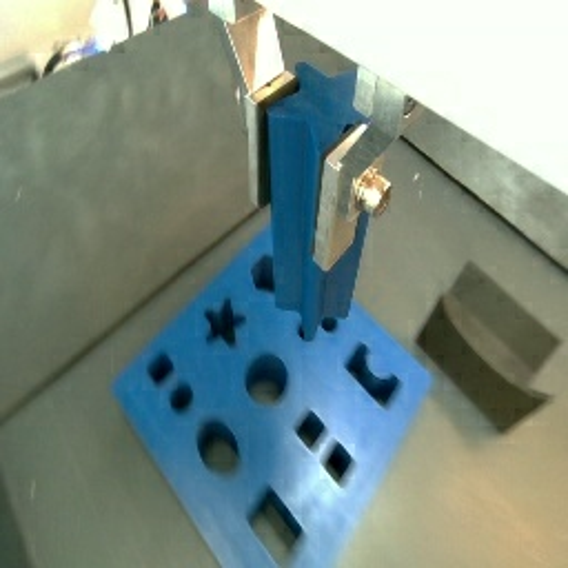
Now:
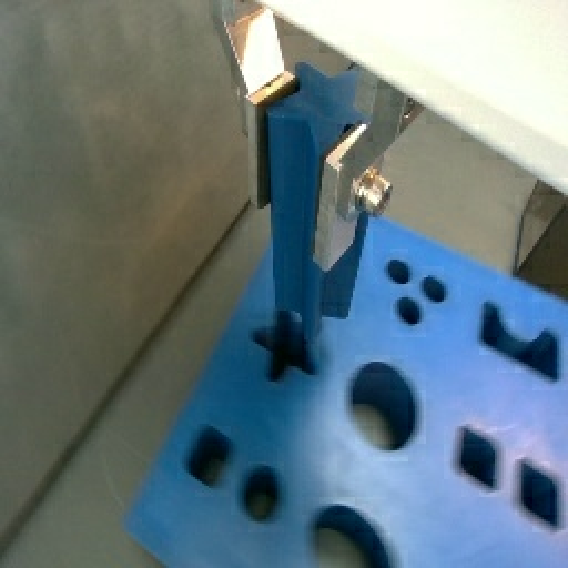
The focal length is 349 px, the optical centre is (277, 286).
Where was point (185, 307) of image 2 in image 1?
[181, 280]
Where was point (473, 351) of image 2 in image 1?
[337, 370]
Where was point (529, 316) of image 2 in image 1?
[387, 362]
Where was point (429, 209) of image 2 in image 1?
[373, 266]
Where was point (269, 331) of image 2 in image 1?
[216, 313]
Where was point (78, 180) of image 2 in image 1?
[126, 185]
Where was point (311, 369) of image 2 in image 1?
[234, 344]
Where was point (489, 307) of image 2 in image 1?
[363, 347]
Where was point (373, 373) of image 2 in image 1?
[271, 360]
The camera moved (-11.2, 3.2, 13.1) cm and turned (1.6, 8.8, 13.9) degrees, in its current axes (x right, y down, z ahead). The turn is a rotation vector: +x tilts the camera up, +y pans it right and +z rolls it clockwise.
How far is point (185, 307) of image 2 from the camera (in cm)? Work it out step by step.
Match in image 1: (181, 280)
Lens distortion: small
Without the rotation = (181, 280) rotated by (-1.6, -8.8, -13.9) degrees = (123, 321)
Parallax in x = 123 - 185 = -62 px
Pixels from centre = 123 - 277 = -154 px
Depth = (focal length · move right - pixels from centre · move ahead) / parallax = (349 · (-11.2) - (-154) · 13.1) / (-62) = (-3908.8 - (-2017.4)) / (-62) = -1891.4 / (-62) = 30.5 cm
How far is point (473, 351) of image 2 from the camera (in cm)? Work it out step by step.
Match in image 1: (337, 370)
Lens distortion: small, but non-square pixels can throw off triangulation
Depth ≈ 23.5 cm
